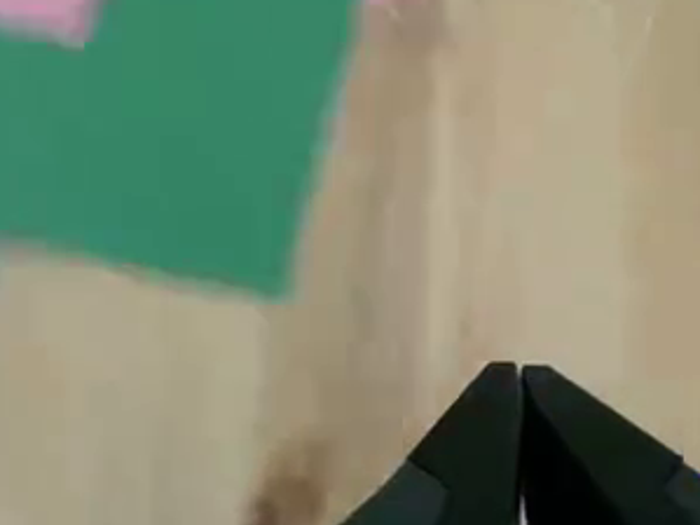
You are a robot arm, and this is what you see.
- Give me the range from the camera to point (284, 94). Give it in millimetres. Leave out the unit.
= 202
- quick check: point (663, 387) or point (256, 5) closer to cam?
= point (663, 387)
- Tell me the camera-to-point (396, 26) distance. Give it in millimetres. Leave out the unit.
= 205
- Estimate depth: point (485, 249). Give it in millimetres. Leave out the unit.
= 189
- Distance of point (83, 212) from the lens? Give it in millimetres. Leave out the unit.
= 197
